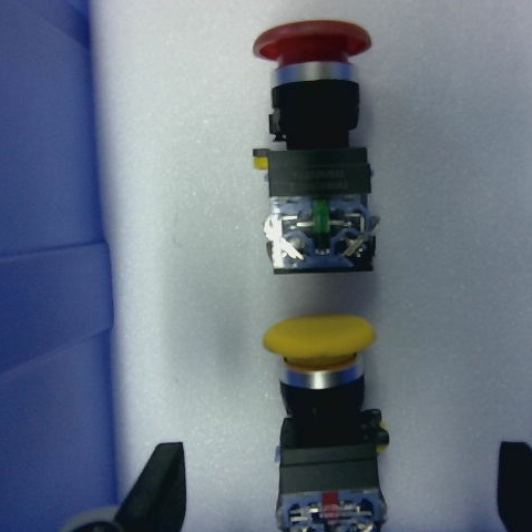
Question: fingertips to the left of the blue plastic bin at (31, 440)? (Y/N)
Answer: N

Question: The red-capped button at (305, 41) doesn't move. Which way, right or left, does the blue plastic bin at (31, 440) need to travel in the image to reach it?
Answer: right

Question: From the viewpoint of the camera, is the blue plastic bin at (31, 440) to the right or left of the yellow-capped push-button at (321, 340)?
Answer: left

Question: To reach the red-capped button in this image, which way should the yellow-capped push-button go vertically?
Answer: up

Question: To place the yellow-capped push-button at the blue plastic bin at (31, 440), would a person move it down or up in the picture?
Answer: down

